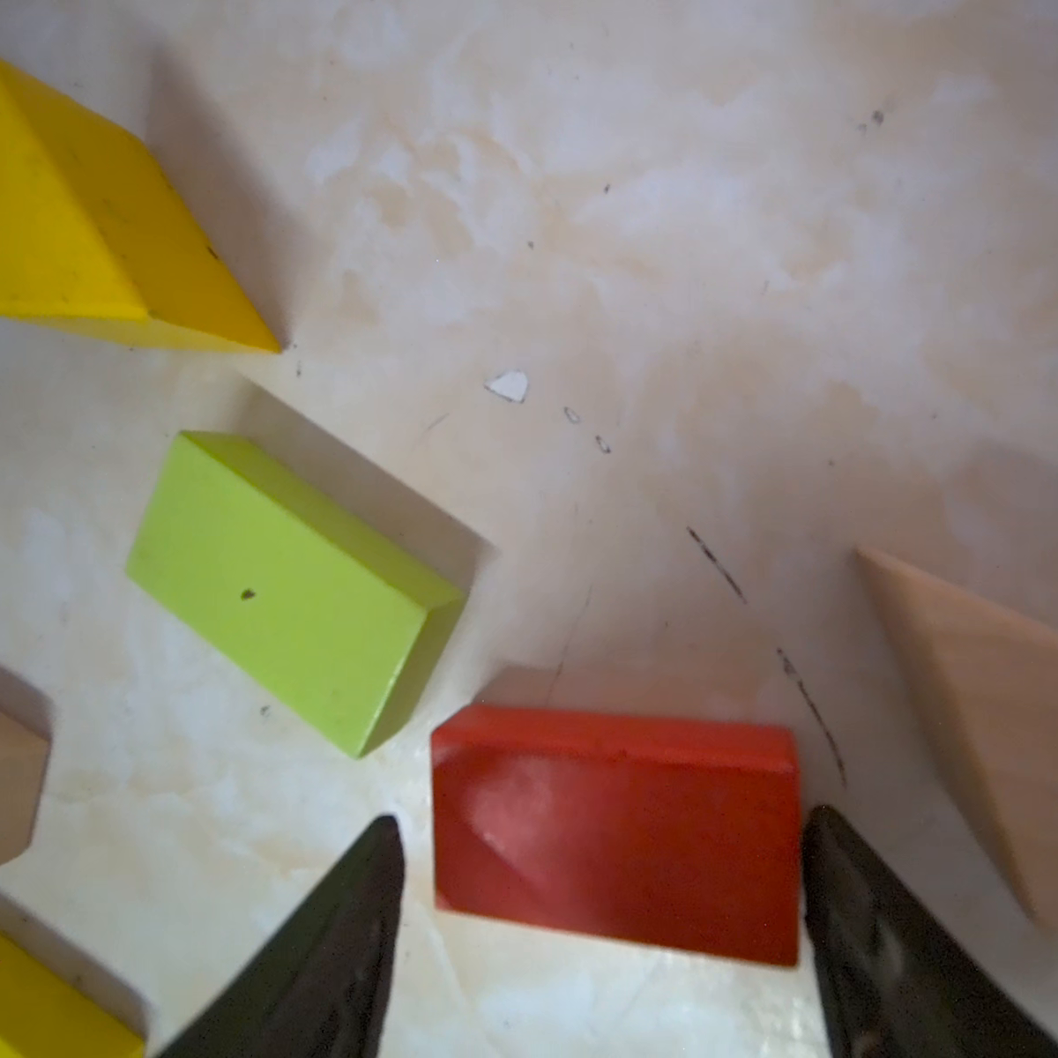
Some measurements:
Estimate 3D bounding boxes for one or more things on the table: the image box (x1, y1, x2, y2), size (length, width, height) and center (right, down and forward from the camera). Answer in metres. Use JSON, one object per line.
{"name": "red rectangular block", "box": [432, 704, 801, 965], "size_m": [0.056, 0.030, 0.018], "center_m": [0.015, 0.044, 0.098]}
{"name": "green rectangular block", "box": [127, 432, 464, 757], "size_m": [0.062, 0.032, 0.016], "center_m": [-0.043, 0.009, 0.119]}

